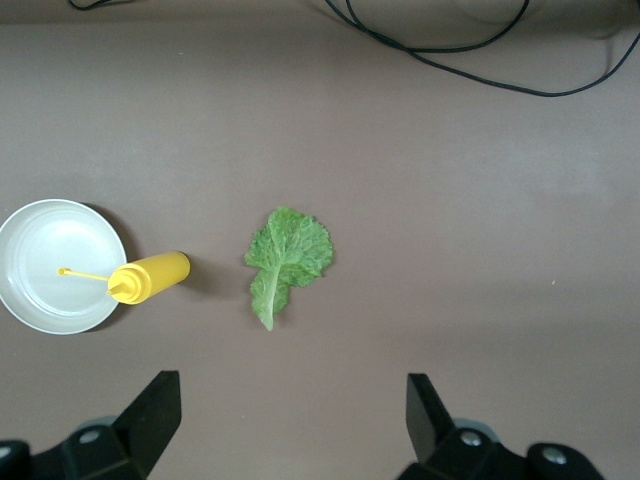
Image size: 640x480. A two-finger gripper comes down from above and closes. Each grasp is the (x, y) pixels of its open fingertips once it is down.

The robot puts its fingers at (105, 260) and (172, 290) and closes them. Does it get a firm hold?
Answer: Yes

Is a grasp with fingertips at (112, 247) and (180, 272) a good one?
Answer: No

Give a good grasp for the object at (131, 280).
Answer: [[127, 255], [147, 308]]

